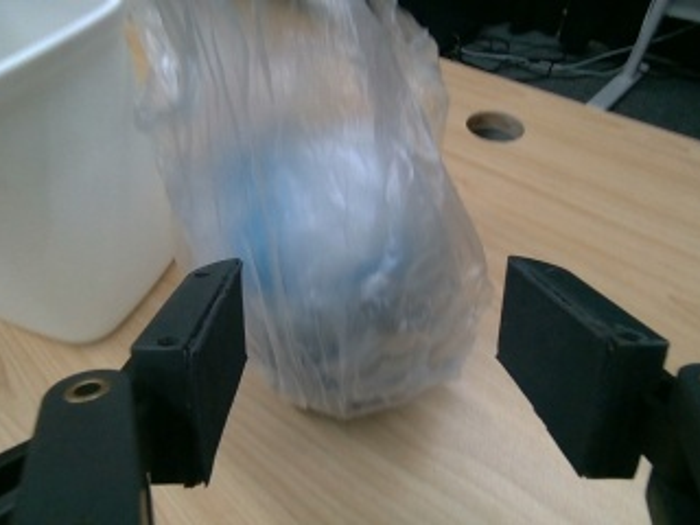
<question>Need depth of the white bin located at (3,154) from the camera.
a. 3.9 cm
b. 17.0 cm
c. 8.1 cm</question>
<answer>b.</answer>
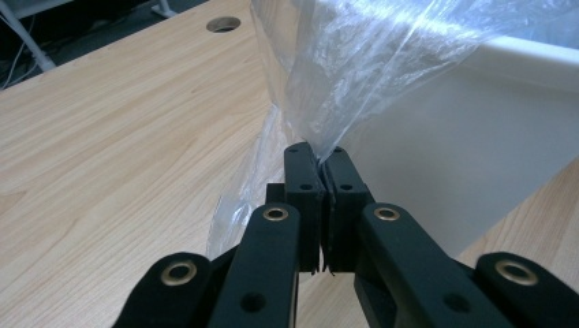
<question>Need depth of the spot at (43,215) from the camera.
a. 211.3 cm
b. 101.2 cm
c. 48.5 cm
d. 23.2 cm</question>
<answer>d.</answer>
